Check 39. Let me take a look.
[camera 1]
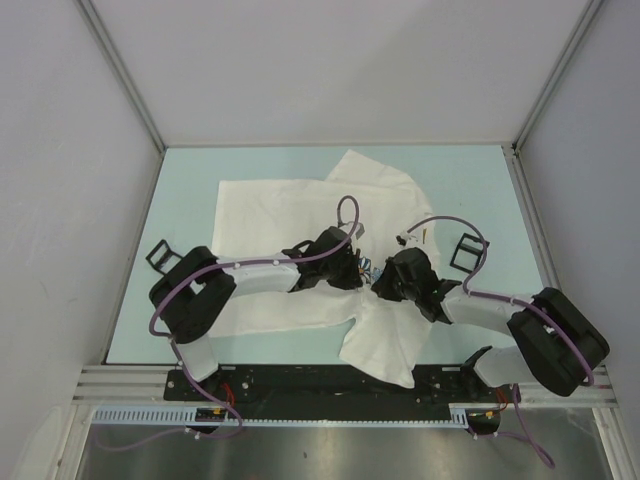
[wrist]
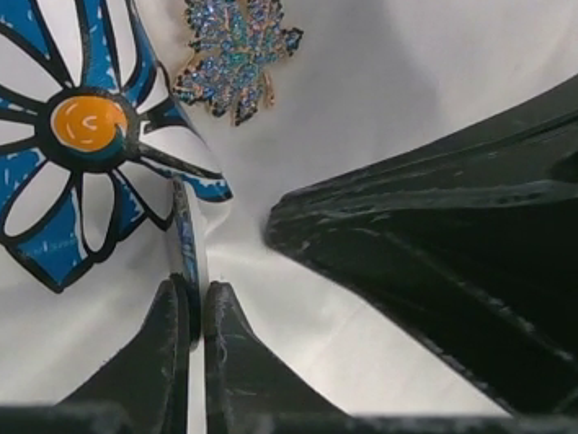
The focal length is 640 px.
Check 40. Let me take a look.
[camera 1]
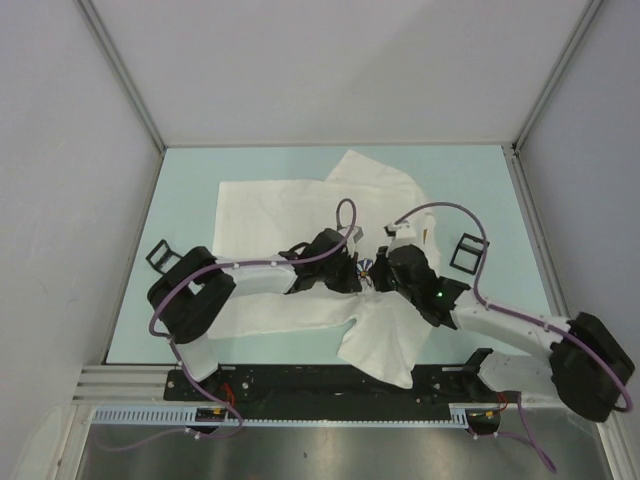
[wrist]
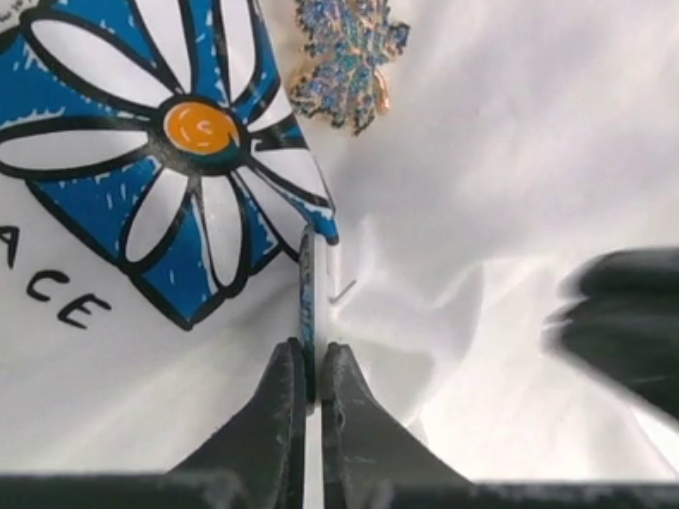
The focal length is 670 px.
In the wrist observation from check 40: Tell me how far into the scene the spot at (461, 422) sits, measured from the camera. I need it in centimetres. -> ~20.7 cm
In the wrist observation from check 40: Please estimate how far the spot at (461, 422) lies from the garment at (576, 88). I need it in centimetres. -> ~10.7 cm
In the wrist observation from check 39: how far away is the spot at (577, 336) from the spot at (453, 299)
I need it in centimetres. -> ~2.6 cm
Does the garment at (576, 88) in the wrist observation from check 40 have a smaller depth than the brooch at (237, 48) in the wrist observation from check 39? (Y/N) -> N
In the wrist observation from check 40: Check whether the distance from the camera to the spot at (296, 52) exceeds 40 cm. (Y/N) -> N
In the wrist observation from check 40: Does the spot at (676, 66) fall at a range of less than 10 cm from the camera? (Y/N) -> N
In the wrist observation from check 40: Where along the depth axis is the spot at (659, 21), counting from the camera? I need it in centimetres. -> ~21.5 cm
